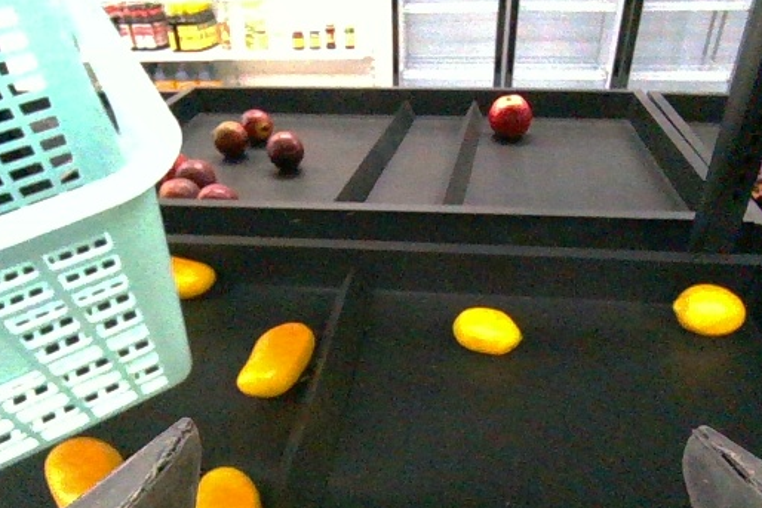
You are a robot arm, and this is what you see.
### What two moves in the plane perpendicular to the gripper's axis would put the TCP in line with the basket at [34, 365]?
18.5 centimeters to the left / 9.7 centimeters down.

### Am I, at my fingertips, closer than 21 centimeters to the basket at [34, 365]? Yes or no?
No.

